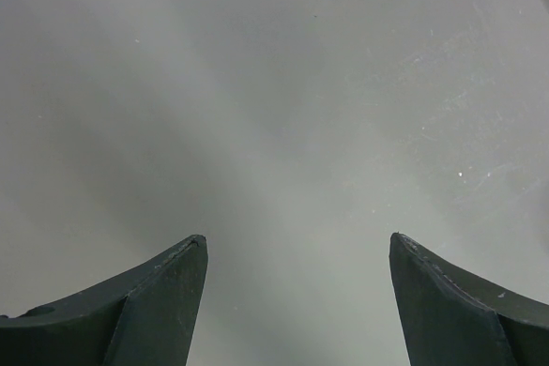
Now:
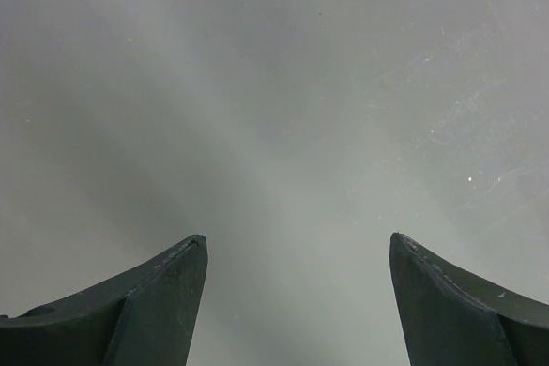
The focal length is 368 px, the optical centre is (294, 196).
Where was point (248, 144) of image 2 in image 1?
[247, 139]
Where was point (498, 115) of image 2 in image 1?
[486, 113]
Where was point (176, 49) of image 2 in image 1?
[180, 49]
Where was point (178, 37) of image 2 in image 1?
[182, 37]
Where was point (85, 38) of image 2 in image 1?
[95, 39]
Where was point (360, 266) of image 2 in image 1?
[356, 259]
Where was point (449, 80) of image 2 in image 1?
[439, 79]
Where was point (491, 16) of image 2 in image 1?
[477, 19]
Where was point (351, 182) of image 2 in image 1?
[346, 177]
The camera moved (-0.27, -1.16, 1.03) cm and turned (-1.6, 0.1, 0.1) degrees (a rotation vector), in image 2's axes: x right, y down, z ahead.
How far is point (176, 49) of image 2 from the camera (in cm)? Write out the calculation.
Same point in image 1: (180, 49)
Lens distortion: small
Corrected for the turn = (180, 49) rotated by (1.6, -0.1, -0.1) degrees = (178, 37)
Parallax in y = 37 − 49 = -12 px
Pixels from centre = 37 − 196 = -159 px
Depth = (focal length × move down − pixels from centre × move ahead) / parallax = (368 × (-1.16) − (-159) × 1.03) / (-12) = (-426.88 − (-163.77)) / (-12) = -263.11 / (-12) = 21.9 cm
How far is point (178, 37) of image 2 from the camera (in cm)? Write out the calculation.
Same point in image 1: (182, 37)
Lens distortion: small
Corrected for the turn = (182, 37) rotated by (1.6, -0.1, -0.1) degrees = (180, 25)
Parallax in y = 25 − 37 = -12 px
Pixels from centre = 25 − 196 = -171 px
Depth = (focal length × move down − pixels from centre × move ahead) / parallax = (368 × (-1.16) − (-171) × 1.03) / (-12) = (-426.88 − (-176.13)) / (-12) = -250.75 / (-12) = 20.9 cm
